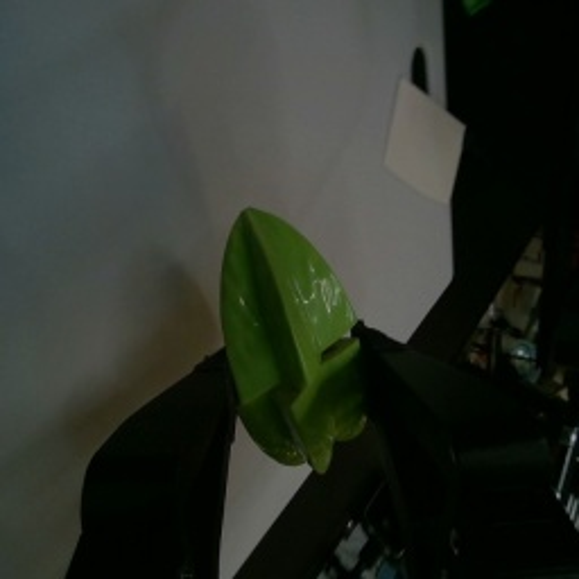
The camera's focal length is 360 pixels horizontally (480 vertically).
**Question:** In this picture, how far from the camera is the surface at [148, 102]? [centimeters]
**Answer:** Around 13.3 cm.

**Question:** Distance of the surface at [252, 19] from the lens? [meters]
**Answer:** Estimated at 0.153 m.

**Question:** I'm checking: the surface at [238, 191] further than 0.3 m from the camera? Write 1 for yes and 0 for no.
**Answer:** 0

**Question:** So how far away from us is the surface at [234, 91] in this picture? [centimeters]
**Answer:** Looks like 15.3 cm.

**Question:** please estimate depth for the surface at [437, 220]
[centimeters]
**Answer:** About 27.5 cm from the camera.

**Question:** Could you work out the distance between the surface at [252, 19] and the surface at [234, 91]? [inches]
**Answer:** Around 1.0 in, point to point.

